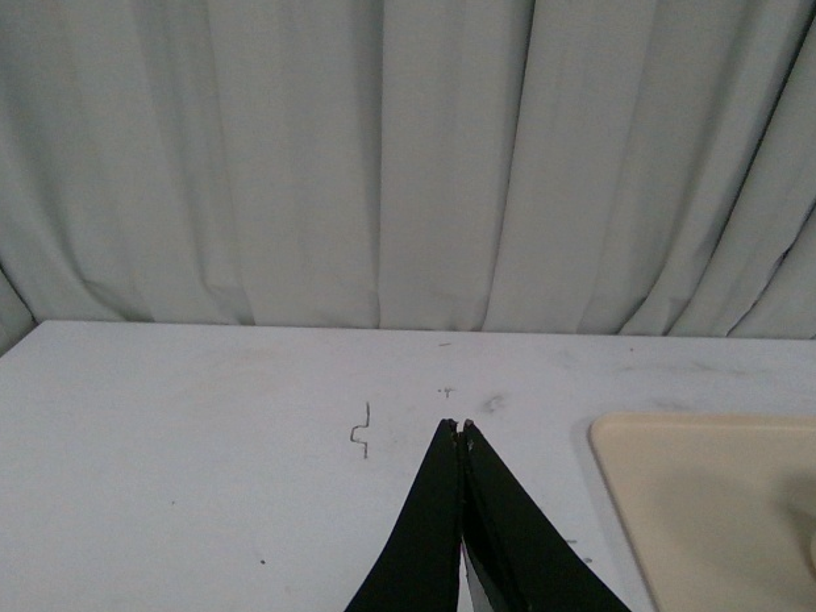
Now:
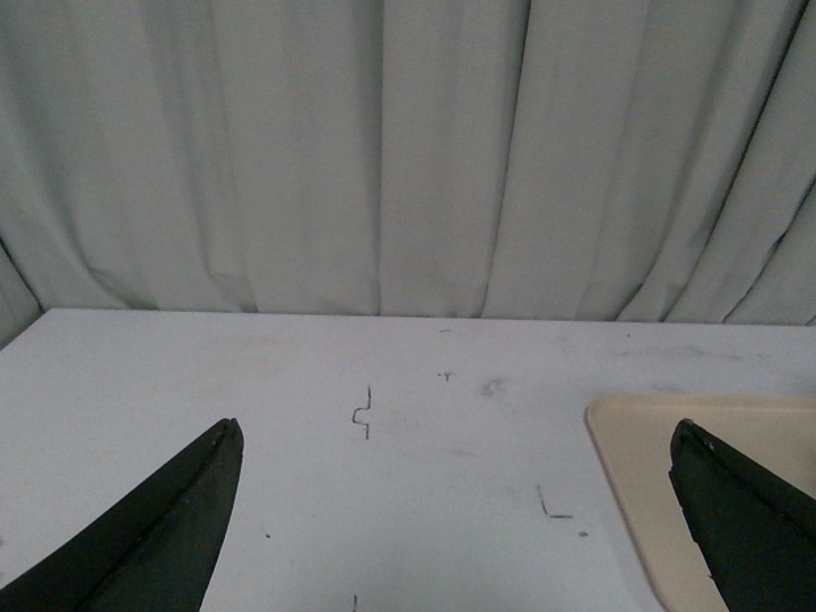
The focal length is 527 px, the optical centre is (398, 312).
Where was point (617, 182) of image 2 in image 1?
[621, 195]
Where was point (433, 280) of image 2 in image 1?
[433, 294]
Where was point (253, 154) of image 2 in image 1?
[250, 166]
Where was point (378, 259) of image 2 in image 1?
[377, 272]
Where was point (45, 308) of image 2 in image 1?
[38, 321]
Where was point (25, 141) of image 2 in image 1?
[18, 152]
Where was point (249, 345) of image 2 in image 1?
[245, 359]
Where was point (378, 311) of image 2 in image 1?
[377, 324]
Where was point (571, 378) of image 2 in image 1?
[574, 394]
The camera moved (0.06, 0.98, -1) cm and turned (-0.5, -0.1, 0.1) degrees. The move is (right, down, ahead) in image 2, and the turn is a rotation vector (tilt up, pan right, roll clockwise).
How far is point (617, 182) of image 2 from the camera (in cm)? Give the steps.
Same point in image 1: (621, 195)
Lens distortion: small
With the camera's turn undone = (621, 195) rotated by (0.5, 0.1, -0.1) degrees = (622, 190)
Disparity in y = 190 - 182 = 8 px, too small to triangulate
Estimated depth ≈ 52.0 cm
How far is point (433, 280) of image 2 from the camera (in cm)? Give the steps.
Same point in image 1: (433, 294)
Lens distortion: small
With the camera's turn undone = (433, 294) rotated by (0.5, 0.1, -0.1) degrees = (434, 289)
Disparity in y = 289 - 280 = 9 px, too small to triangulate
Estimated depth ≈ 58.7 cm
